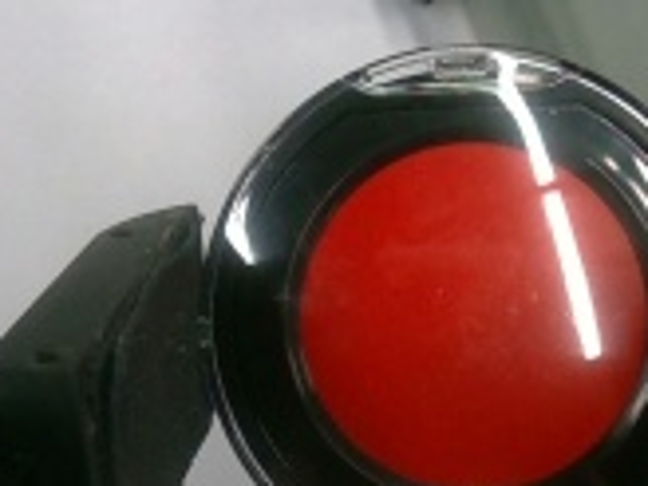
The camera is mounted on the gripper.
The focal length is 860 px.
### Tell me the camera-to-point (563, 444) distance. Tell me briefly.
About 84mm from the camera.

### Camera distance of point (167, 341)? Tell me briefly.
That's 84mm.

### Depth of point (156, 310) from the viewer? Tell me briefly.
Somewhere near 81mm.

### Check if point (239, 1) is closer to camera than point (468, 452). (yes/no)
No.

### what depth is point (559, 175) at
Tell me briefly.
85mm.

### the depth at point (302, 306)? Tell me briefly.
Roughly 88mm.

